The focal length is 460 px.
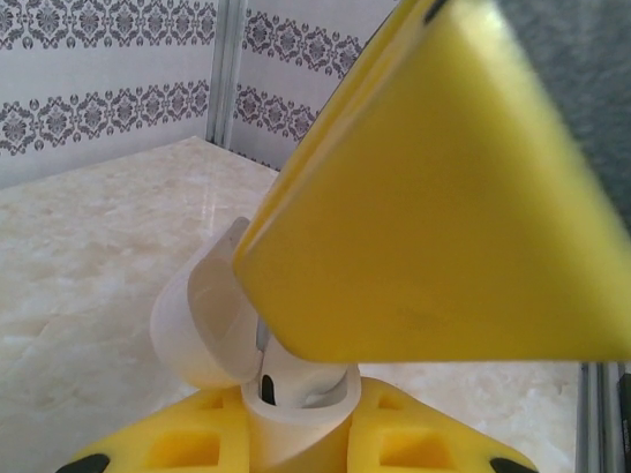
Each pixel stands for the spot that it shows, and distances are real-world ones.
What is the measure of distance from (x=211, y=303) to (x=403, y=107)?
0.180 ft

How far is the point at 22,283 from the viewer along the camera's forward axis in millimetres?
433

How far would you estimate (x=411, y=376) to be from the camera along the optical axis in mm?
443

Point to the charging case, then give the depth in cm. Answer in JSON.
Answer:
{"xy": [291, 406], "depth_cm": 7.7}

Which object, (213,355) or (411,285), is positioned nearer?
(411,285)

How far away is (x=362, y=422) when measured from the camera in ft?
0.237

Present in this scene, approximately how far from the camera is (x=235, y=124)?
91.5 cm

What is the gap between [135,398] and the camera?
1.156 ft

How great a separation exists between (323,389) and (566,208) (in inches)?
2.17

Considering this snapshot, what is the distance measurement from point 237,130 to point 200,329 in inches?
35.10

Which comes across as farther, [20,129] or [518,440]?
[20,129]

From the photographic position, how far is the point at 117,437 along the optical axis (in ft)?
0.212

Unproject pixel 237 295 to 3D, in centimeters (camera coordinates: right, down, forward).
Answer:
(-1.6, 1.2, 9.0)

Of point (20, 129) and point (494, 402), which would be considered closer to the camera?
point (494, 402)

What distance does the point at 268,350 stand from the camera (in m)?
0.082

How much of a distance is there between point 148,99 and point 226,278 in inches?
29.54

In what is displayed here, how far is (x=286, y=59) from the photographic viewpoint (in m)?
0.813

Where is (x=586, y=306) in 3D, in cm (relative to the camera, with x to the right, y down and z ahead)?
(2.2, 0.6, 3.8)
